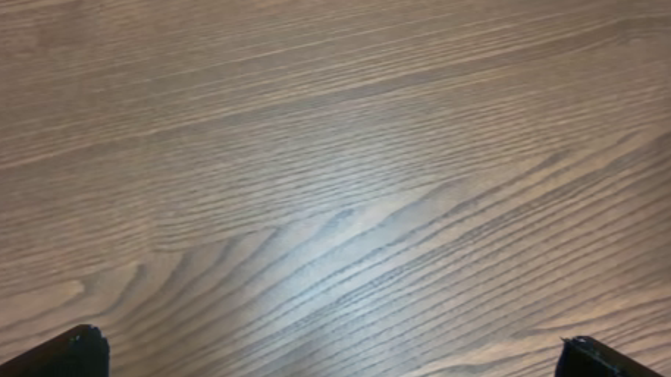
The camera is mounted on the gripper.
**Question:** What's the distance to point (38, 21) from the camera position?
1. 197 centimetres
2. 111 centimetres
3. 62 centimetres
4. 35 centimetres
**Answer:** 4

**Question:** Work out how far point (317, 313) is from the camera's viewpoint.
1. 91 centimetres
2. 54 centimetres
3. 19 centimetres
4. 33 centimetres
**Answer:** 4

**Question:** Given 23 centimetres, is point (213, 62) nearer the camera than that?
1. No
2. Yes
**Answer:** 1

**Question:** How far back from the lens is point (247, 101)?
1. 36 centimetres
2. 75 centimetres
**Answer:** 1

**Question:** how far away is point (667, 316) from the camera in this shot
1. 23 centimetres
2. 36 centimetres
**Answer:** 2

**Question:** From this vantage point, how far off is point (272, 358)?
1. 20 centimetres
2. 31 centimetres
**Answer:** 2

